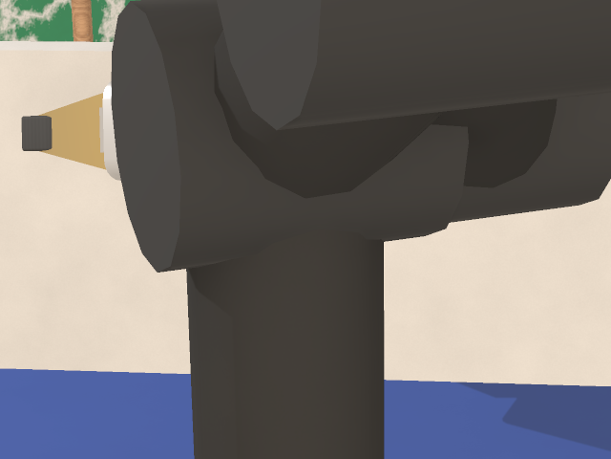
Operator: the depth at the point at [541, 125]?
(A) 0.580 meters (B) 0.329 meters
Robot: (A) 0.580 meters
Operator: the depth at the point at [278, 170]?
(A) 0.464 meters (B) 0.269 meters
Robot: (A) 0.464 meters
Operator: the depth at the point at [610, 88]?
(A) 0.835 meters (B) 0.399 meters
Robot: (B) 0.399 meters
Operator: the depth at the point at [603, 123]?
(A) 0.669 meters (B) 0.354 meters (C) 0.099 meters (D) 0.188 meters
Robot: (A) 0.669 meters
